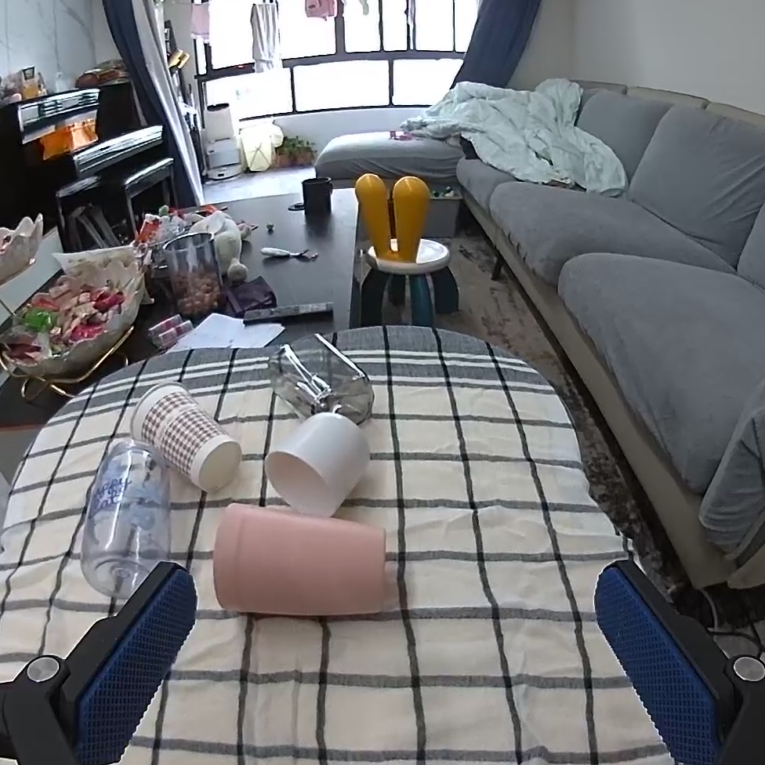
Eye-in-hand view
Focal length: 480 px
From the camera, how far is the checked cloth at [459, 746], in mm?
245 mm

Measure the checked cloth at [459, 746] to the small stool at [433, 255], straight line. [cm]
138.8 cm

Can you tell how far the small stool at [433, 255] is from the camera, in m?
1.425 m

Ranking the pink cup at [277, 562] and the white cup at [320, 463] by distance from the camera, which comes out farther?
the white cup

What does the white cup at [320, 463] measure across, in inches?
3.3 in

